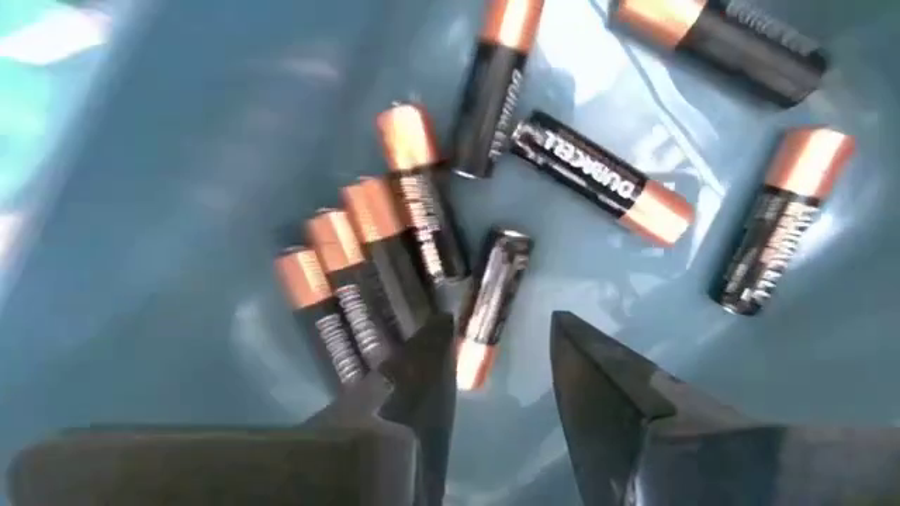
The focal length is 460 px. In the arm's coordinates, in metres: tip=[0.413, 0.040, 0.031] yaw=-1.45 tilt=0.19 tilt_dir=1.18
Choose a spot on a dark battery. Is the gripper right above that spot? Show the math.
Dark battery: pixel (504, 253)
Spot straight below the gripper: (504, 305)
Gap right in the image ~ 0.000 m
Gap up in the image ~ 0.014 m
Image right, in the arm's axes = (cos(yaw), sin(yaw)) = (cos(-1.45), sin(-1.45)) = (0.121, -0.993)
Image up, in the arm's axes = (-sin(yaw), cos(yaw)) = (0.993, 0.121)
Move = gap right * image right + gap up * image up = 0.000 * (0.121, -0.993) + 0.014 * (0.993, 0.121) = (0.014, 0.002) m
Goal = tip + move = (0.413, 0.040) + (0.014, 0.002) = (0.427, 0.042) m
Length of the move = sqrt(0.014**2 + 0.002**2) = 0.014 m
Lined up (within 0.02 m)? 0.014 < 0.02, so yes
